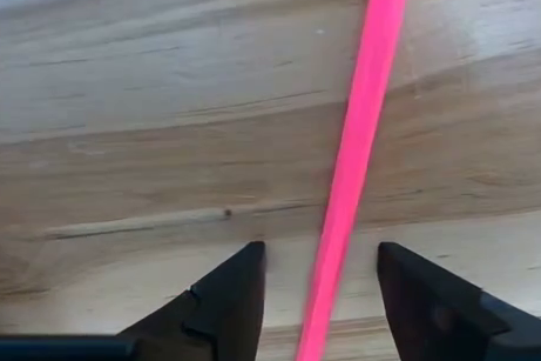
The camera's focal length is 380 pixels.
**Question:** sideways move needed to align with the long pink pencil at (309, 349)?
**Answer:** Left 0.6 cm.

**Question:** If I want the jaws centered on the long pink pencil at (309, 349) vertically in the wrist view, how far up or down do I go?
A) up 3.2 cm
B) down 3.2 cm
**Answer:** B

